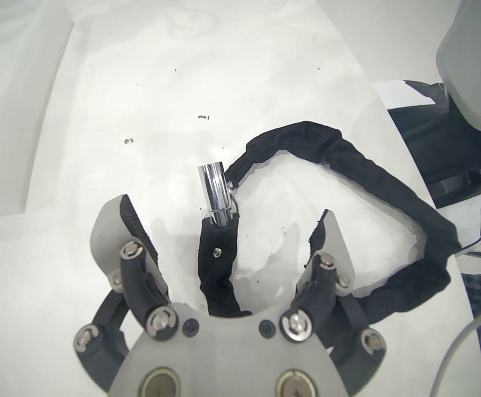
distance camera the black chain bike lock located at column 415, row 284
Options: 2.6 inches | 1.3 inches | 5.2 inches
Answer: 5.2 inches
